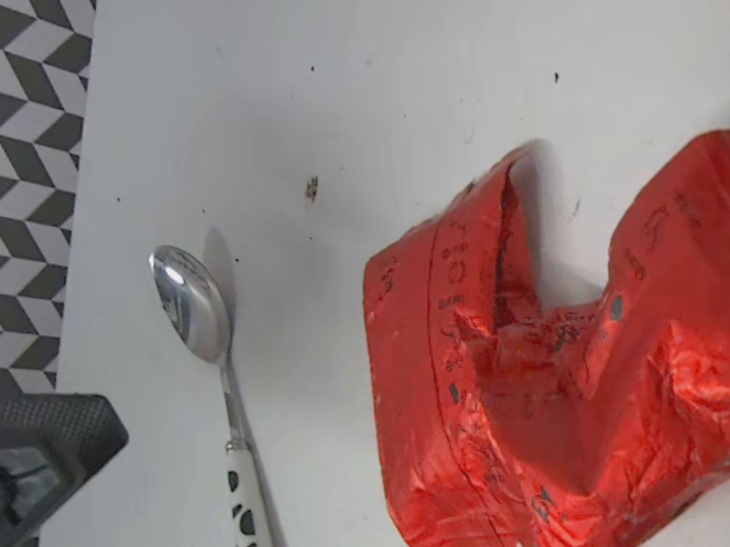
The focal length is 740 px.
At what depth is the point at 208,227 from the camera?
369mm

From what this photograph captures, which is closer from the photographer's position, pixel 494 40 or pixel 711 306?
pixel 711 306

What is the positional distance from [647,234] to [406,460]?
0.09 meters

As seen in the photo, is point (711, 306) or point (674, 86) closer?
point (711, 306)

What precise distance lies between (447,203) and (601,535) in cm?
11.6

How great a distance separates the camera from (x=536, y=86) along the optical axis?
19.8cm

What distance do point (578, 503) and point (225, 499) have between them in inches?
8.91

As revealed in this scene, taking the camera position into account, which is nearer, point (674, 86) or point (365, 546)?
point (674, 86)

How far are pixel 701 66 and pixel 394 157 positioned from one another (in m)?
0.11

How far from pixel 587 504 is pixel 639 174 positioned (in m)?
0.07

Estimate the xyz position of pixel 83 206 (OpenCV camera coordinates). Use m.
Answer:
(-0.159, -0.032, 0.529)

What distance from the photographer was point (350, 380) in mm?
257

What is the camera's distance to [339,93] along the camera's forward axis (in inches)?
11.24

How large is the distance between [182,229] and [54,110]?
0.24 meters

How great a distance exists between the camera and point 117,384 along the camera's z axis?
0.46 meters

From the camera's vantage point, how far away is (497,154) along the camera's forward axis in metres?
0.21

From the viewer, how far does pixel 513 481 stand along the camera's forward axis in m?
0.14

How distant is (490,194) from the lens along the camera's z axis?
0.630ft

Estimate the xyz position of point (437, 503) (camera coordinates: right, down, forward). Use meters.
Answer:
(0.018, 0.053, 0.180)

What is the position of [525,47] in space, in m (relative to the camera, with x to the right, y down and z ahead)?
(0.044, -0.056, 0.203)

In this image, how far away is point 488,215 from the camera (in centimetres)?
18.8

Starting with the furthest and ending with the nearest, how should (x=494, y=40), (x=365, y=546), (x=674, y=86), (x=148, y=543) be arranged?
(x=148, y=543), (x=365, y=546), (x=494, y=40), (x=674, y=86)

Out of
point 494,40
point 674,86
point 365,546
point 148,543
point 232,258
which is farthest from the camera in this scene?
point 148,543
